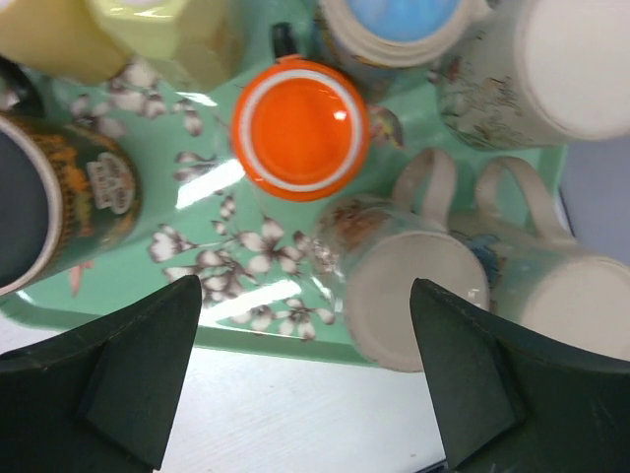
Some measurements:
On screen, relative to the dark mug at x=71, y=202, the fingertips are lower.
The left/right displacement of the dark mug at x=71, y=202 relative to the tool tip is 5.0 in to the left.
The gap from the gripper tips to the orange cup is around 4.4 in.
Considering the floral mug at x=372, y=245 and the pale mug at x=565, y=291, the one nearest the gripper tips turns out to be the floral mug.
